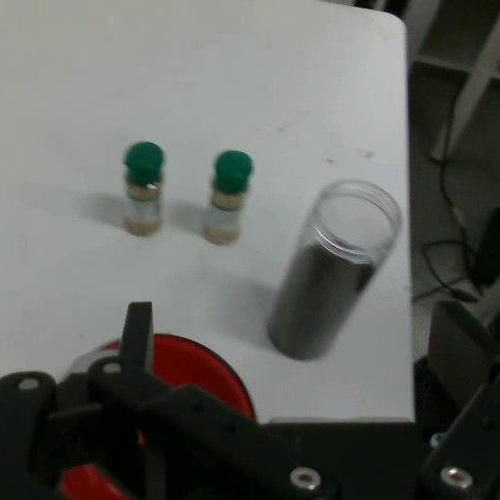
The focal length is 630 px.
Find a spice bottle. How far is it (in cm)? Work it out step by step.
Pixel: (233, 167)
Edges: (211, 194), (244, 200)
Size in the image = sqrt((244 - 211)**2 + (200 - 194)**2) = 34 px
True size ~ 3.1 cm
Depth = focal length * true size / size in the image = 630 * 3.1 / 34 = 57.4 cm
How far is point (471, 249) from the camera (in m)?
1.331
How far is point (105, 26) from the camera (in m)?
0.821
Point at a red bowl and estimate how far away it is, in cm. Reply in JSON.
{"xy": [182, 361], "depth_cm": 50.6}
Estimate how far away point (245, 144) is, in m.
0.717
